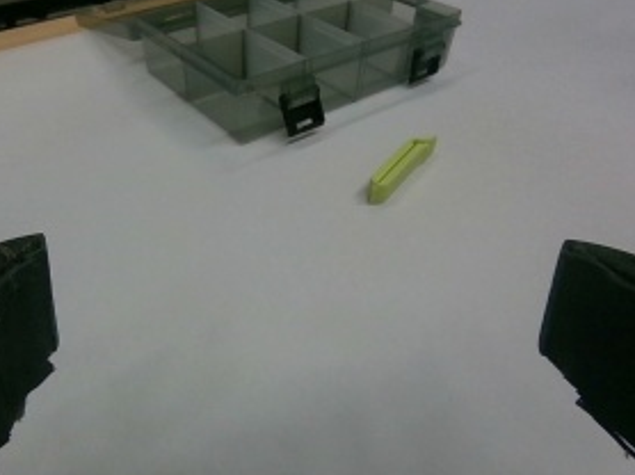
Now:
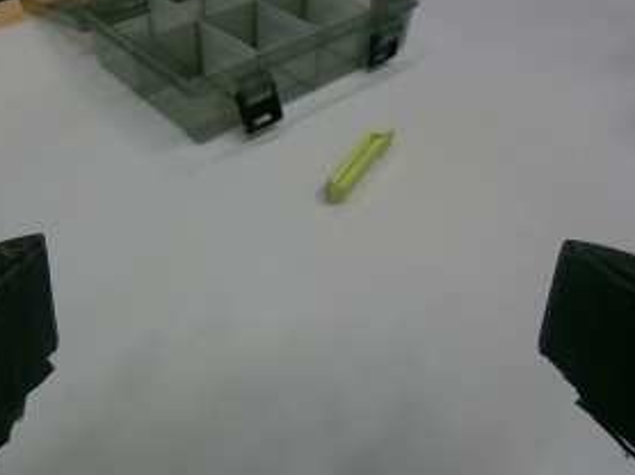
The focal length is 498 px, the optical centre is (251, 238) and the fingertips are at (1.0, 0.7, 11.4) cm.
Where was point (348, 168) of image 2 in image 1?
[390, 169]
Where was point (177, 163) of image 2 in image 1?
[216, 163]
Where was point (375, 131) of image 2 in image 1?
[417, 137]
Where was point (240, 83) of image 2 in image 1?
[285, 86]
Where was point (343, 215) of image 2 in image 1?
[382, 216]
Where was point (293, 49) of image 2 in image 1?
[337, 57]
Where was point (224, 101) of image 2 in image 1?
[267, 107]
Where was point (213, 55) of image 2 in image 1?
[258, 62]
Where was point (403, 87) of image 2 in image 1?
[445, 102]
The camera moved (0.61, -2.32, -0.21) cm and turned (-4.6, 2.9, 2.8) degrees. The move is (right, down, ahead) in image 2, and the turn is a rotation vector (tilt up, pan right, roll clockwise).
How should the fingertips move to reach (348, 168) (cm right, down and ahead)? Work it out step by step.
In image 1: (390, 169)
Lens distortion: small
Corrected for the turn = (390, 169) rotated by (4.6, -2.9, -2.8) degrees = (361, 123)
Disparity in y = 123 - 168 = -45 px
Pixels from centre = 123 - 238 = -115 px
Depth = (focal length · move down - pixels from centre · move ahead) / disparity = (498 · (-2.32) - (-115) · (-0.21)) / (-45) = (-1155.36 - 24.15) / (-45) = -1179.51 / (-45) = 26.2 cm
Right of the camera = (x - centre x) · depth / focal length = (348 - 251) · 26.2 / 498 = 5.1 cm
Down from the camera = (y - centre y) · depth / focal length = (168 - 238) · 26.2 / 498 = -3.7 cm
Offset = (right, down, depth) - fingertips = (5.1, -3.7, 26.2) - (1.0, 0.7, 11.4) = (4.1, -4.4, 14.8) cm
Is that point where the fingertips would close? no
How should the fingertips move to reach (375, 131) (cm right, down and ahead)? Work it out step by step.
In image 1: (417, 137)
Lens distortion: small
Corrected for the turn = (417, 137) rotated by (4.6, -2.9, -2.8) degrees = (386, 89)
Disparity in y = 89 - 131 = -42 px
Pixels from centre = 89 - 238 = -149 px
Depth = (focal length · move down - pixels from centre · move ahead) / disparity = (498 · (-2.32) - (-149) · (-0.21)) / (-42) = (-1155.36 - 31.29) / (-42) = -1186.65 / (-42) = 28.3 cm
Right of the camera = (x - centre x) · depth / focal length = (375 - 251) · 28.3 / 498 = 7.0 cm
Down from the camera = (y - centre y) · depth / focal length = (131 - 238) · 28.3 / 498 = -6.1 cm
Offset = (right, down, depth) - fingertips = (7.0, -6.1, 28.3) - (1.0, 0.7, 11.4) = (6.0, -6.8, 16.9) cm
Is that point where the fingertips would close? no
